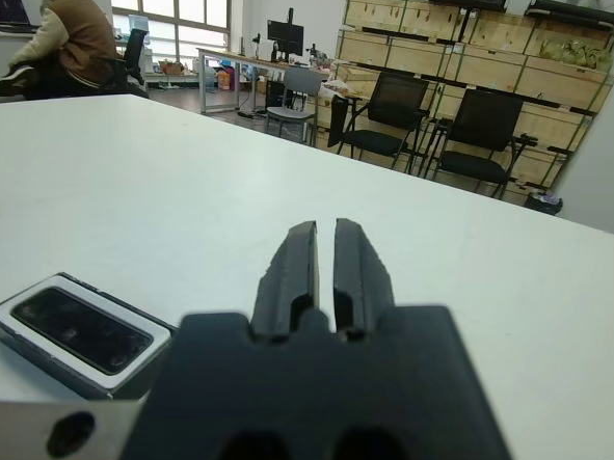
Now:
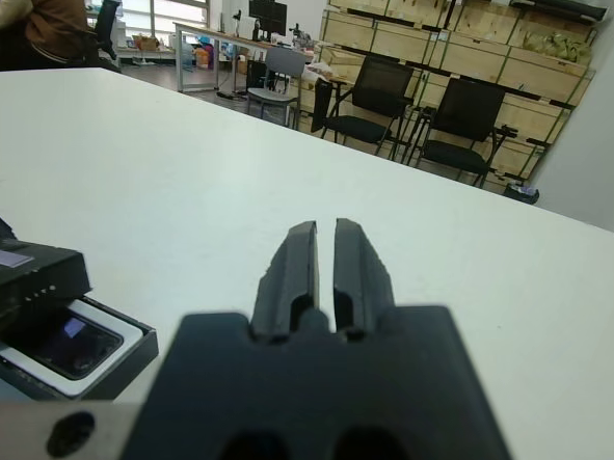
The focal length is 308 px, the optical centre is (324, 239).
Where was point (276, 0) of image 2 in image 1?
[293, 22]
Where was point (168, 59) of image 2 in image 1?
[192, 82]
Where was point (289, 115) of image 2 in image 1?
[306, 131]
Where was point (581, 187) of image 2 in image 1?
[607, 195]
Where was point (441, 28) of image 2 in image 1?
[455, 41]
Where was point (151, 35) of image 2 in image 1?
[176, 61]
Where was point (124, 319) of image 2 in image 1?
[153, 320]
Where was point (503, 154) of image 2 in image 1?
[523, 163]
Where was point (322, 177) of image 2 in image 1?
[336, 190]
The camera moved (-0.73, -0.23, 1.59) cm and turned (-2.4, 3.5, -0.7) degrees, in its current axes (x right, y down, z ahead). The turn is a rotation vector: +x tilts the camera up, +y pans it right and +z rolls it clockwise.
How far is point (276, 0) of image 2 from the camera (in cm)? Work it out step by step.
Match in image 1: (293, 22)
Lens distortion: small
Without the rotation = (293, 22) rotated by (2.4, -3.5, 0.7) degrees = (275, 0)
Disparity in x = 275 - 276 = -1 px, too small to triangulate
Depth ≈ 373.9 cm
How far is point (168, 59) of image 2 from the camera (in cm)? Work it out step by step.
Match in image 1: (192, 82)
Lens distortion: small
Without the rotation = (192, 82) rotated by (2.4, -3.5, 0.7) degrees = (168, 59)
Disparity in x = 168 - 168 = 0 px, too small to triangulate
Depth ≈ 459.7 cm
